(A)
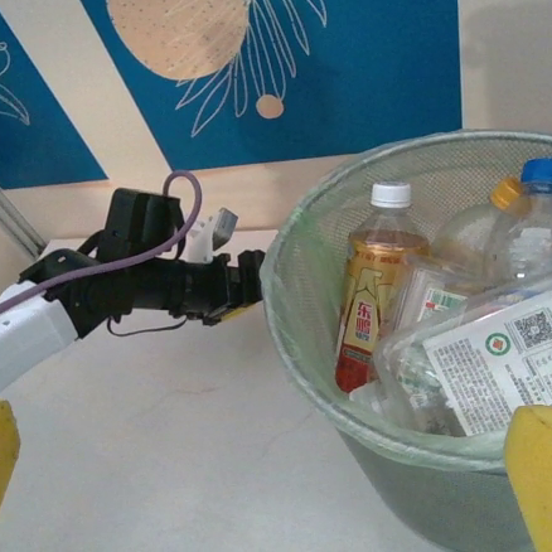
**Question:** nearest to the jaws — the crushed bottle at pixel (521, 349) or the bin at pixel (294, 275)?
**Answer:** the crushed bottle

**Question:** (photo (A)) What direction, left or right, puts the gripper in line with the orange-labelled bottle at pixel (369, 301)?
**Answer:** right

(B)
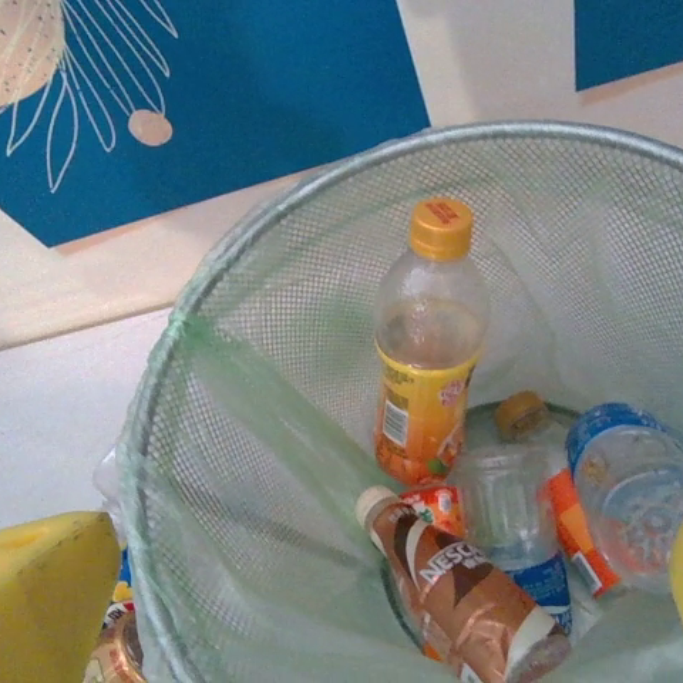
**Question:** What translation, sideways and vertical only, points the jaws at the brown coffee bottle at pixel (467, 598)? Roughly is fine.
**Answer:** right: 4 centimetres / down: 18 centimetres

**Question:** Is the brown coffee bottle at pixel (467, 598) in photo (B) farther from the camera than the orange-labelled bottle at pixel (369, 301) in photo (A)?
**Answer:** nope

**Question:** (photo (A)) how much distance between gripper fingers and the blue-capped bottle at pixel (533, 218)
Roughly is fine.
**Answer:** 32 centimetres

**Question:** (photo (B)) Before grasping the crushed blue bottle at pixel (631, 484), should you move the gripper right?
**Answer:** yep

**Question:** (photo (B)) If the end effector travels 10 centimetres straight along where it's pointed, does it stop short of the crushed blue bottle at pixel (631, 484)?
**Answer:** yep

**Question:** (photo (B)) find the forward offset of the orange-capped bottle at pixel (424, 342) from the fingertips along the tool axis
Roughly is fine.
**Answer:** 19 centimetres

